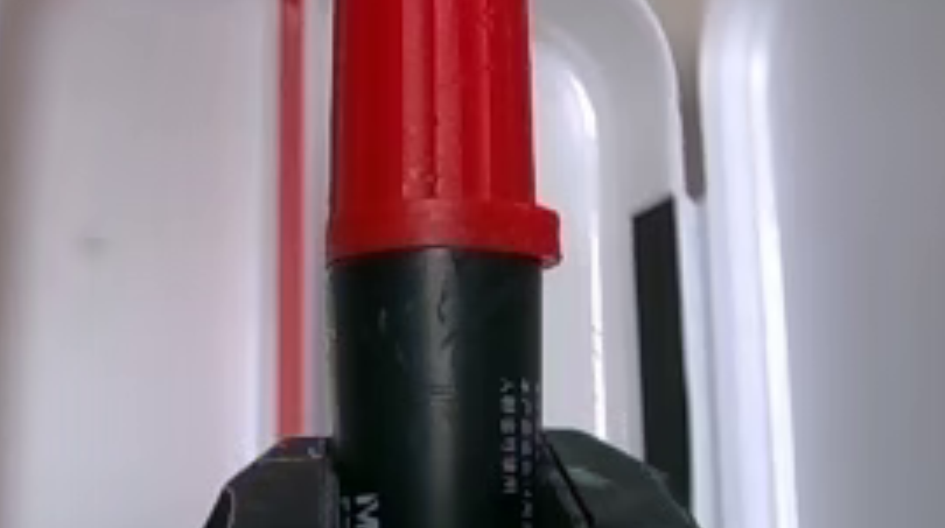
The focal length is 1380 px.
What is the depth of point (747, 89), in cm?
16.1
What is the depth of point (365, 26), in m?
0.116
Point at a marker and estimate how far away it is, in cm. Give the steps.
Location: (442, 92)
Edge pixels: (341, 475), (533, 475)
Apparent size = 533 - 341 = 192 px
True size ~ 1.6 cm
Distance from the camera = focal length * true size / apparent size = 1380 * 1.6 / 192 = 11.5 cm
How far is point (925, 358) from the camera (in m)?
0.129
